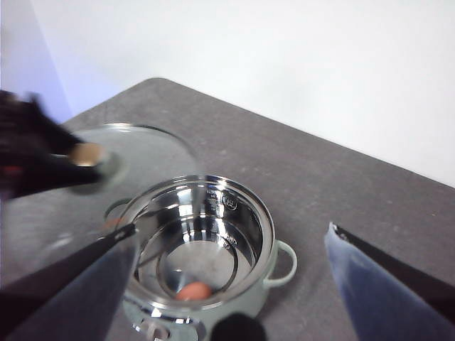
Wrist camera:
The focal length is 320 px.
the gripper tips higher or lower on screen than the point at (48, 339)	higher
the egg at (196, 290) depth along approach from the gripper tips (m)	0.250
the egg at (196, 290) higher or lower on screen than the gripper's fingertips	lower
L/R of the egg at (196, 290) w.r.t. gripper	left
